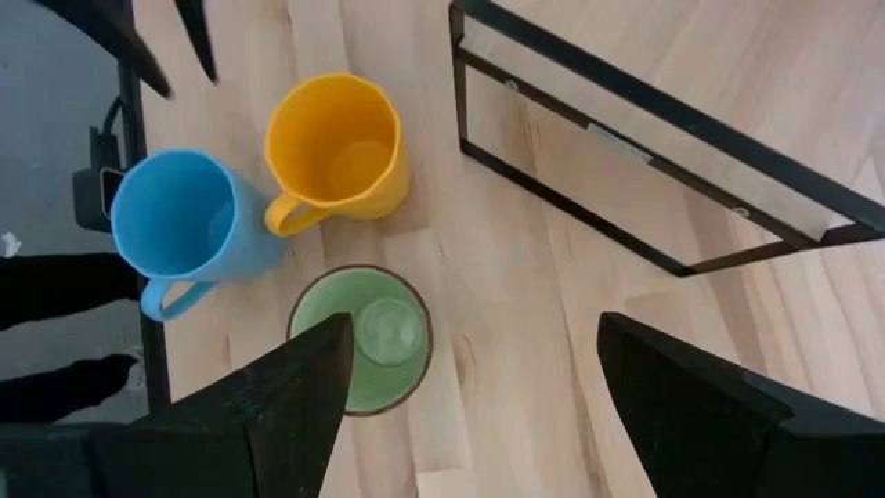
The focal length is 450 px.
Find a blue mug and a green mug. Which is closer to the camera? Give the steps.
Blue mug: at (191, 235), depth ≈ 36.9 cm
Green mug: at (364, 291), depth ≈ 28.0 cm
Compare the depths: 28.0 < 36.9
Closer: green mug
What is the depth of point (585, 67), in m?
0.196
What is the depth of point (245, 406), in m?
0.062
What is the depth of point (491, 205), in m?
0.371
